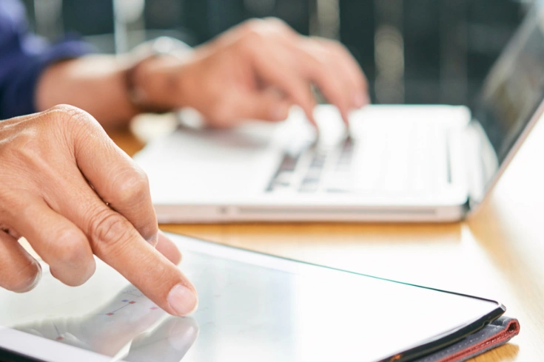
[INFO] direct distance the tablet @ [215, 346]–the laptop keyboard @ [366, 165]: 28.4 cm
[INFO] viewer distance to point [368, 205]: 57.8 cm
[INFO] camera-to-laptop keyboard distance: 66.6 cm
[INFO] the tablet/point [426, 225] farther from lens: Point [426, 225]
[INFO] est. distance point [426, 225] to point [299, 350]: 19.7 cm
